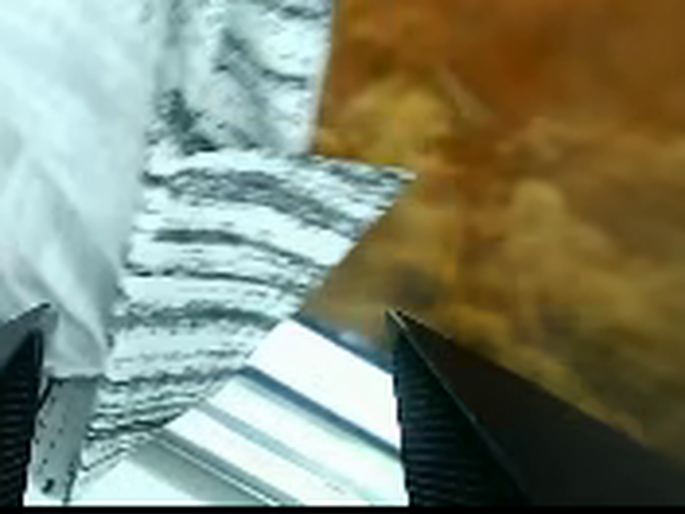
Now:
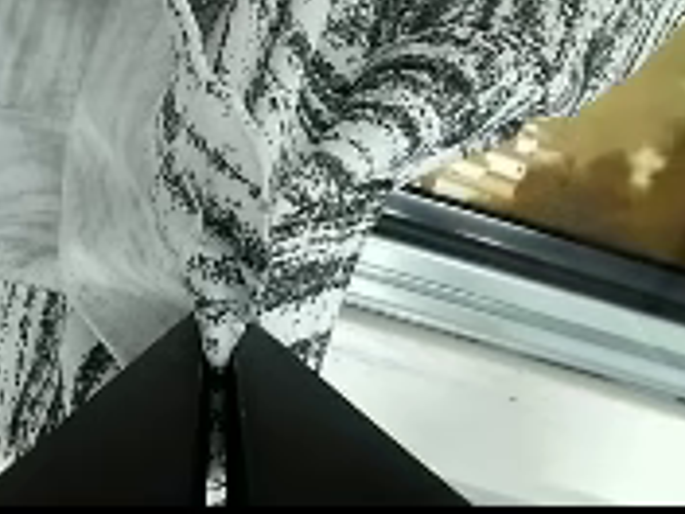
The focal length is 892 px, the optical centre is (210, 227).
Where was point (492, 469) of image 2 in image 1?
out of view
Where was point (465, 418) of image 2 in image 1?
out of view
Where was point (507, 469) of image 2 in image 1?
out of view
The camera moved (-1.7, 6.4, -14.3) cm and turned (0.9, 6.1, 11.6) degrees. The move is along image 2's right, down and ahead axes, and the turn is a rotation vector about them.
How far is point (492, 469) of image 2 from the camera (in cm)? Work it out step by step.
In image 1: out of view, so can't triangulate
Depth by eye ≈ 46.8 cm
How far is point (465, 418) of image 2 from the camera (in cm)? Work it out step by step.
In image 1: out of view, so can't triangulate
Depth by eye ≈ 46.0 cm
